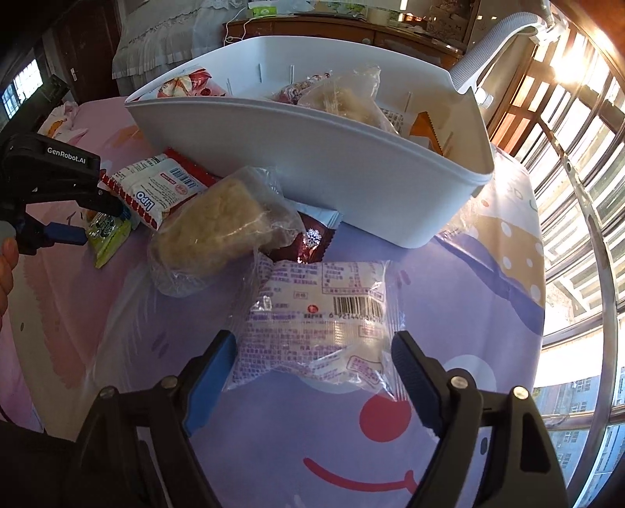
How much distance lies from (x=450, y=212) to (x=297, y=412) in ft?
0.47

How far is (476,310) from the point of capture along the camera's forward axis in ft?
0.48

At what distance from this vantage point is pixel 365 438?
0.11 metres

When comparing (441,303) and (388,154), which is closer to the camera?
(388,154)

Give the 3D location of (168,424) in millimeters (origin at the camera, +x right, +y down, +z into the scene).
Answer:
(-41, 45, 48)

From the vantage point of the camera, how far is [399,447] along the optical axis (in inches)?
4.26

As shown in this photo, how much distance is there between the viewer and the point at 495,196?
0.665ft

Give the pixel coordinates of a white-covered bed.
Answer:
(164, 35)

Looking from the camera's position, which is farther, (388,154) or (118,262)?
(118,262)

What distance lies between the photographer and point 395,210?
13.2 centimetres

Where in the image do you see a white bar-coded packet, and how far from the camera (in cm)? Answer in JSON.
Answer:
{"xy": [324, 317], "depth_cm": 10.3}

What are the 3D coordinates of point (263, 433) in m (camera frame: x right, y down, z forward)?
(-0.029, 0.095, 0.112)

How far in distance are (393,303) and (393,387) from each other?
0.05 m

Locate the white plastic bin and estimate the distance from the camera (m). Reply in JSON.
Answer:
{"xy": [312, 164], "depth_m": 0.129}

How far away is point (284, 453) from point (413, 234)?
15.6 centimetres

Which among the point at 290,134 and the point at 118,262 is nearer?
the point at 290,134

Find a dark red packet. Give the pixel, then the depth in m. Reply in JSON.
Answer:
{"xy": [312, 242], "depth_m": 0.148}

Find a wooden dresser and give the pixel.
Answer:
(351, 31)

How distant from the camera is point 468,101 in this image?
0.516 ft

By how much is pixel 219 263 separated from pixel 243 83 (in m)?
0.31

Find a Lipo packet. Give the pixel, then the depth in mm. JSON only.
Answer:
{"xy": [156, 187], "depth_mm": 139}

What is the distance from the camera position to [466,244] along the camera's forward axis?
171mm

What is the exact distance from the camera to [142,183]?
5.20 inches
